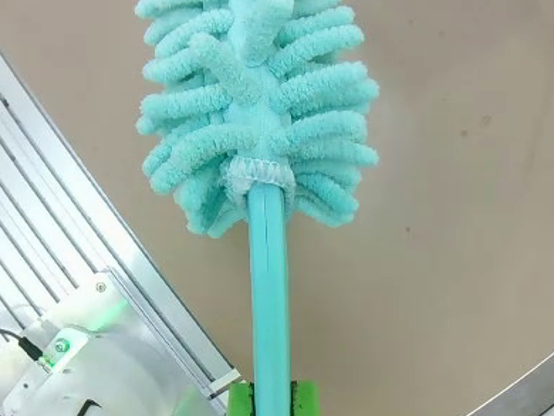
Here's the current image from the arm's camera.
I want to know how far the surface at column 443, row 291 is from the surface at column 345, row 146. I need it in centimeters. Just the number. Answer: 29.2
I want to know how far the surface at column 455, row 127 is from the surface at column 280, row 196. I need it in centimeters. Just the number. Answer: 29.0
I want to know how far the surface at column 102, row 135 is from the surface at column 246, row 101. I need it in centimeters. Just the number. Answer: 28.8
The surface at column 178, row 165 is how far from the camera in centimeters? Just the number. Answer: 13.3
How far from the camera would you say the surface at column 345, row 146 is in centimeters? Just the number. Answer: 13.9
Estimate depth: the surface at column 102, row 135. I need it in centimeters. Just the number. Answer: 38.9
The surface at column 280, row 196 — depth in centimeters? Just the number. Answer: 12.9
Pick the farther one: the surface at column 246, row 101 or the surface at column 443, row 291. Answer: surface at column 443, row 291
